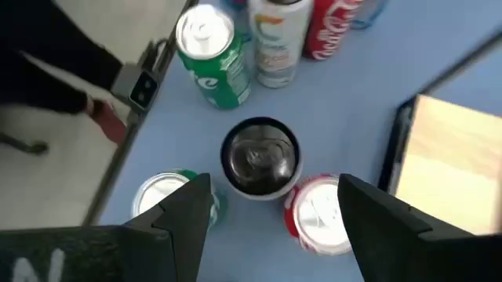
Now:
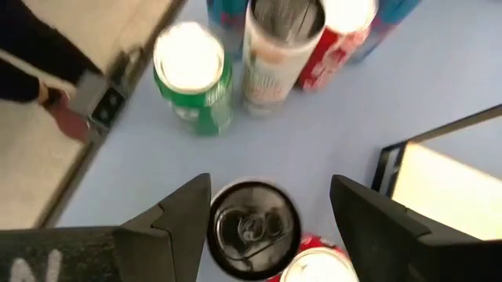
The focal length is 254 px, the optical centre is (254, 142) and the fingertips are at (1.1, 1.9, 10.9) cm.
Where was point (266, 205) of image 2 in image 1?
[270, 137]
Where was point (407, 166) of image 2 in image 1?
[418, 118]
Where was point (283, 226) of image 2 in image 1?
[285, 152]
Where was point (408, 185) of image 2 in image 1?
[420, 135]
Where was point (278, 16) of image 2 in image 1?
out of view
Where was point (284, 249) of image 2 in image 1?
[288, 172]
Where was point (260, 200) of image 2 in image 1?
[265, 133]
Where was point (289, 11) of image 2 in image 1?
out of view
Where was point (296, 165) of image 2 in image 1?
[313, 129]
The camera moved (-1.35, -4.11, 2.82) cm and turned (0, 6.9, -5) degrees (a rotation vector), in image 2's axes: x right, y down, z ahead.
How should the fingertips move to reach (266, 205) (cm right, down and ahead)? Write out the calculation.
In image 1: (270, 137)
Lens distortion: small
Without the rotation = (270, 137) rotated by (0, -6.9, 5) degrees = (240, 137)
Disparity in y = 137 - 205 = -68 px
Pixels from centre = 137 - 142 = -5 px
Depth = (focal length × move down - pixels from centre × move ahead) / disparity = (254 × (-4.11) - (-5) × 2.82) / (-68) = (-1043.94 - (-14.1)) / (-68) = -1029.84 / (-68) = 15.1 cm
Right of the camera = (x - centre x) × depth / focal length = (266 - 254) × 15.1 / 254 = 0.7 cm
Down from the camera = (y - centre y) × depth / focal length = (205 - 142) × 15.1 / 254 = 3.7 cm
Offset = (right, down, depth) - fingertips = (0.7, 3.7, 15.1) - (1.1, 1.9, 10.9) = (-0.4, 1.8, 4.2) cm
Between the fingers? no
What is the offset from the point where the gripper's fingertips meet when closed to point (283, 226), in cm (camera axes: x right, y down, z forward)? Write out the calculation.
In image 1: (285, 152)
Lens distortion: small
Without the rotation = (285, 152) rotated by (0, -6.9, 5) degrees = (253, 153)
Disparity in y = 153 - 226 = -73 px
Pixels from centre = 153 - 142 = 11 px
Depth = (focal length × move down - pixels from centre × move ahead) / disparity = (254 × (-4.11) - 11 × 2.82) / (-73) = (-1043.94 - 31.02) / (-73) = -1074.96 / (-73) = 14.7 cm
Right of the camera = (x - centre x) × depth / focal length = (283 - 254) × 14.7 / 254 = 1.7 cm
Down from the camera = (y - centre y) × depth / focal length = (226 - 142) × 14.7 / 254 = 4.9 cm
Offset = (right, down, depth) - fingertips = (1.7, 4.9, 14.7) - (1.1, 1.9, 10.9) = (0.6, 3.0, 3.8) cm
Between the fingers? no
